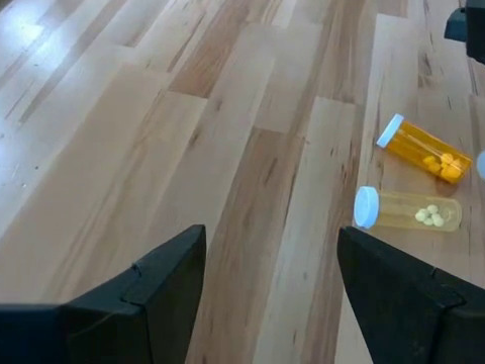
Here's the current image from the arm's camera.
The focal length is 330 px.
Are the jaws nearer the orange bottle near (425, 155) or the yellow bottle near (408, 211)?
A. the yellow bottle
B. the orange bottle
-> A
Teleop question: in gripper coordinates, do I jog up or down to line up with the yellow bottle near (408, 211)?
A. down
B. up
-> A
